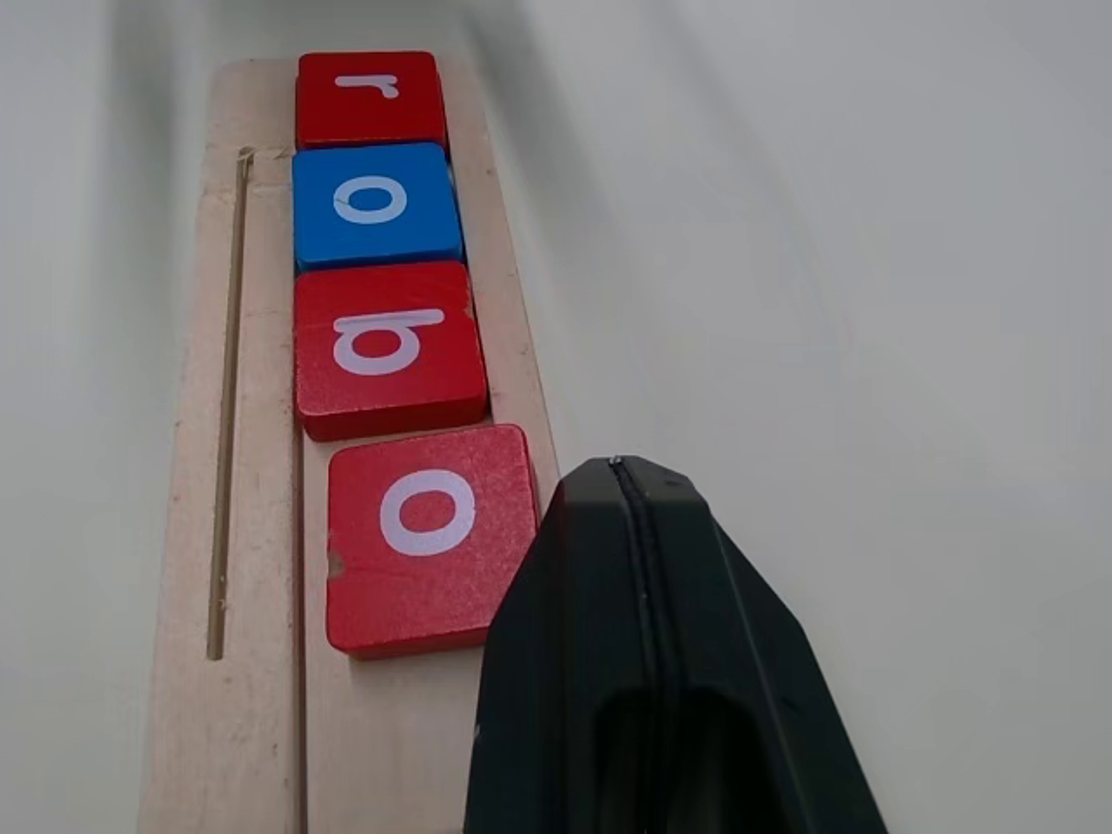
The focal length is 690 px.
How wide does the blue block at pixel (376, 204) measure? Somewhere near 3.1 cm.
